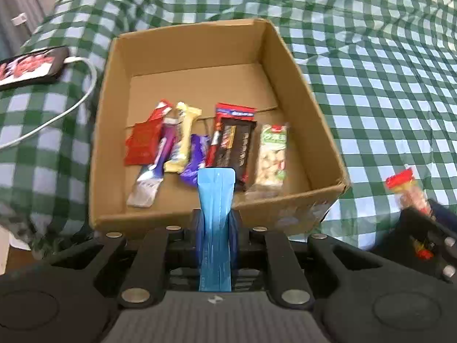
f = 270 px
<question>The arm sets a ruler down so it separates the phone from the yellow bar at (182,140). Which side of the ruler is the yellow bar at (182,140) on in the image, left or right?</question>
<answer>right</answer>
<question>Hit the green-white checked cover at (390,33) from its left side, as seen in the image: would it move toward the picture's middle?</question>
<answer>no</answer>
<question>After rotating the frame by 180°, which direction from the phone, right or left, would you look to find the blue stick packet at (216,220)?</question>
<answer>left</answer>
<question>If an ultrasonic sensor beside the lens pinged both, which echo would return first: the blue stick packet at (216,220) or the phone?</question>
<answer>the blue stick packet</answer>
